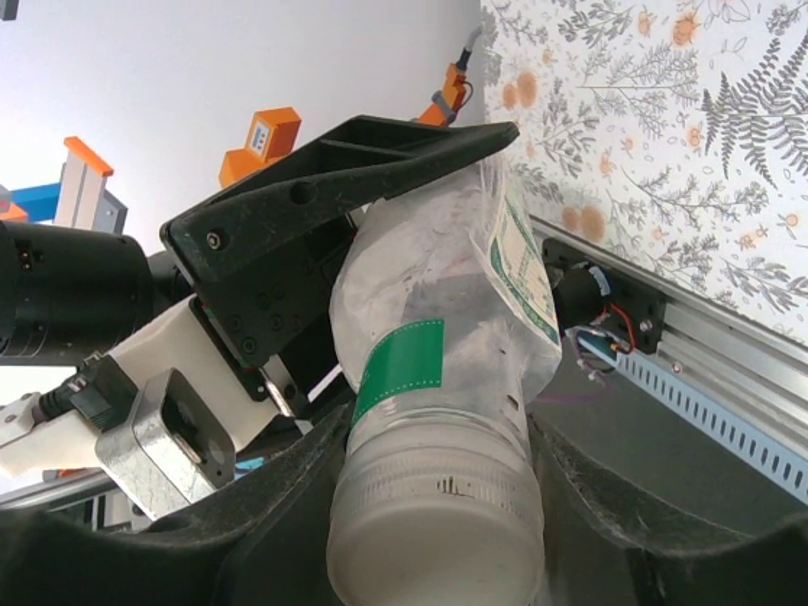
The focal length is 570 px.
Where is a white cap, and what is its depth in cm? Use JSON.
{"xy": [436, 557], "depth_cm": 9.8}
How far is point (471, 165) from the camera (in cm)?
20.7
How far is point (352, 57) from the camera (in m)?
0.719
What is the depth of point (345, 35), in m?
0.704
